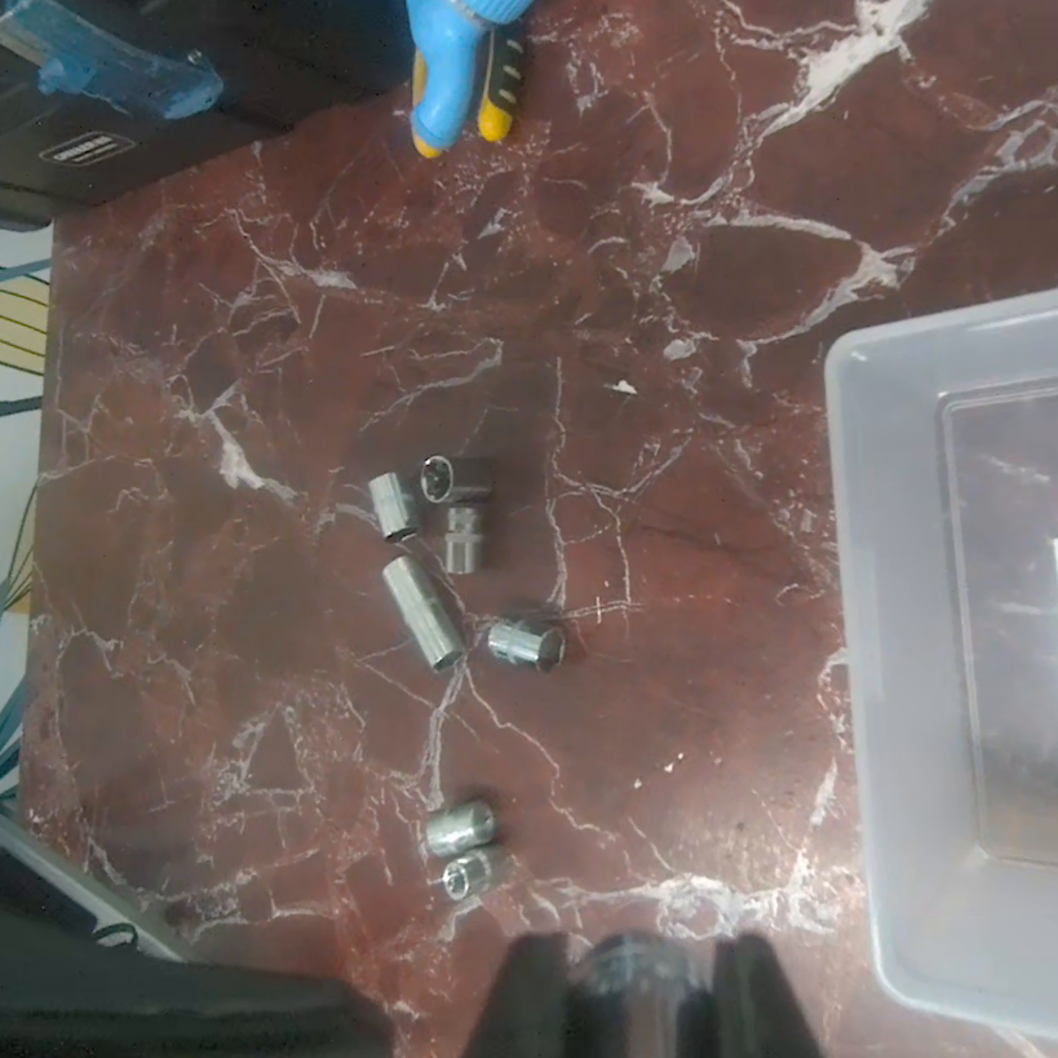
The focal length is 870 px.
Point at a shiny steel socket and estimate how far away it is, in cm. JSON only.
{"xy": [390, 495], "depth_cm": 37.8}
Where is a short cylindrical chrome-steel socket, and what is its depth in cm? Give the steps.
Pixel: (408, 585)
Endpoints: (394, 561), (452, 664)
Apparent size = √((452 - 394)² + (664 - 561)²) = 118 px
True size ≈ 4.9 cm
Distance = focal length · true size / apparent size = 870 · 4.9 / 118 = 36.1 cm
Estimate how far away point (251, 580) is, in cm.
45.7
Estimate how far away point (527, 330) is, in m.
0.356
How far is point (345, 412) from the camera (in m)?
0.417
